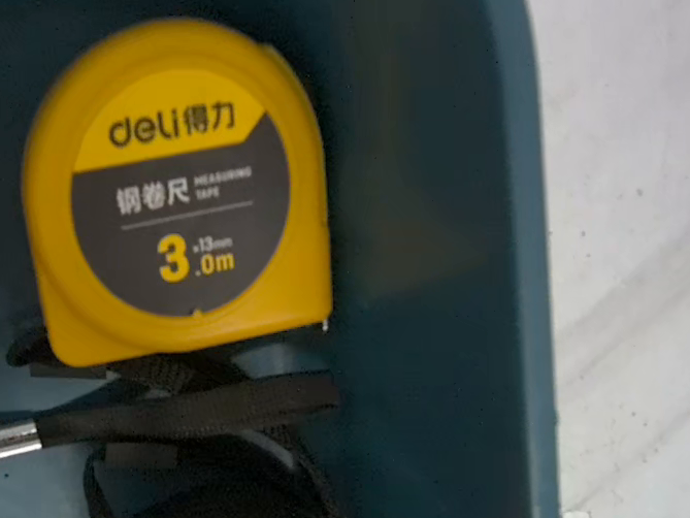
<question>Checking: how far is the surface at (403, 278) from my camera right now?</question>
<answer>12.7 centimeters</answer>
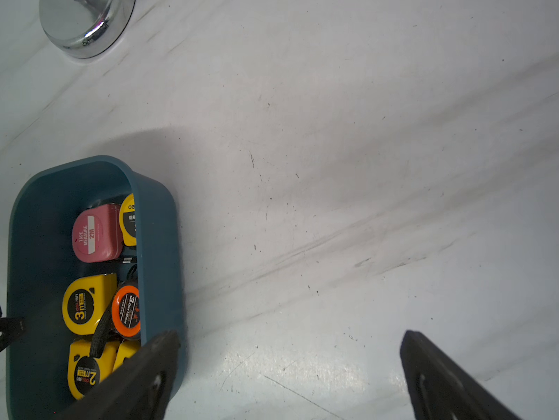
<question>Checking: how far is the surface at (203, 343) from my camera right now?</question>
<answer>25.0 centimeters</answer>
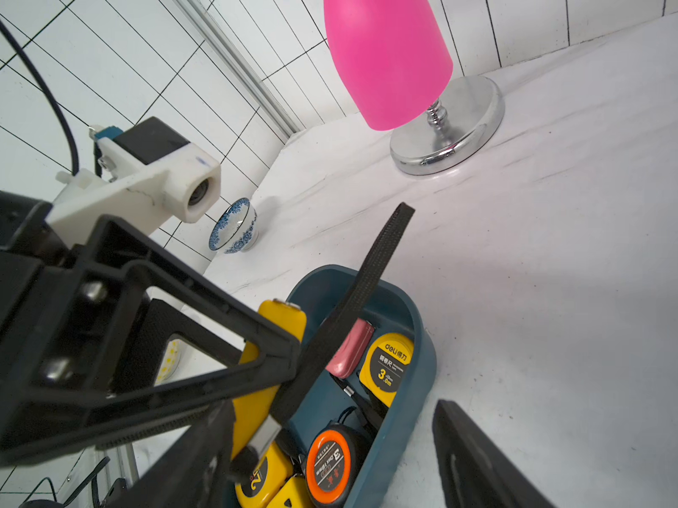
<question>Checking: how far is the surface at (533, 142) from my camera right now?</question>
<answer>30.8 centimeters</answer>
